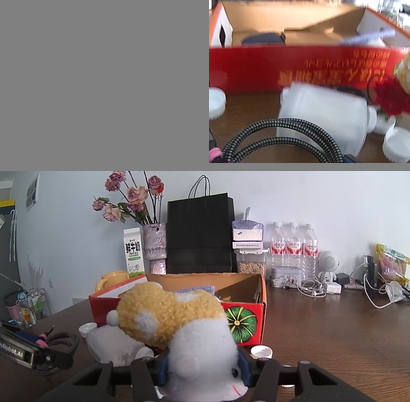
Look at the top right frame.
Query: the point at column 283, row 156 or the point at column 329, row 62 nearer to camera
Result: the point at column 283, row 156
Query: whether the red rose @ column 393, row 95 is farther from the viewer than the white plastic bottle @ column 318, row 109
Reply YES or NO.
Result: YES
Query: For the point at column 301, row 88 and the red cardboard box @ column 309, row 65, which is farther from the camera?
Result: the red cardboard box @ column 309, row 65
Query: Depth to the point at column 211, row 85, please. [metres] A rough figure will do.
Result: 0.25 m
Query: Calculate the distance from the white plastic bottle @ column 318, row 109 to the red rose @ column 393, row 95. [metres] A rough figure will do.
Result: 0.10 m
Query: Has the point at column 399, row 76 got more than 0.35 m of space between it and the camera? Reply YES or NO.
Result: NO
